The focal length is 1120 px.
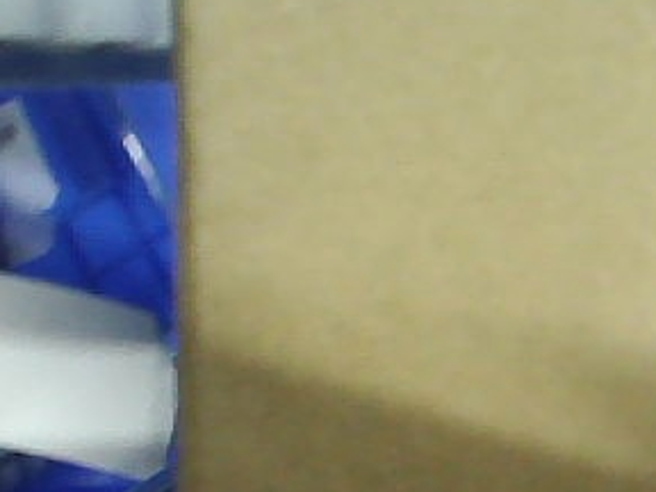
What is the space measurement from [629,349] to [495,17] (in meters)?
0.028

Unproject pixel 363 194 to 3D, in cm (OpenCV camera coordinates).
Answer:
(0.3, -0.4, 8.8)

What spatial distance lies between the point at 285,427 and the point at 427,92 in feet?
0.094

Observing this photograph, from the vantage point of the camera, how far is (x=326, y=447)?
90 millimetres

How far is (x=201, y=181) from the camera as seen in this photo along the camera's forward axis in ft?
0.294

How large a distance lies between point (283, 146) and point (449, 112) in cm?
1.3

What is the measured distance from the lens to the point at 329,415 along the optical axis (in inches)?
3.53

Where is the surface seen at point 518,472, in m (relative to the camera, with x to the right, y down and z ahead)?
(0.015, 0.018, 0.087)

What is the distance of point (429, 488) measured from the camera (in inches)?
3.47

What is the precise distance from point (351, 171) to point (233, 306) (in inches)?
0.56

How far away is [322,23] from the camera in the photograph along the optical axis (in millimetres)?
88

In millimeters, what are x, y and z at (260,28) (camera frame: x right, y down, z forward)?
(-5, -17, 88)

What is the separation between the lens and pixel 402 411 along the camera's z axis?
88mm

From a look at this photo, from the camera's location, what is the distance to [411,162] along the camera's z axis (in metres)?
0.087

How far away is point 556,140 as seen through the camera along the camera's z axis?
0.085 meters

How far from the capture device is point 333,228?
8.9cm

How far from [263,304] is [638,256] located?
3.0 cm
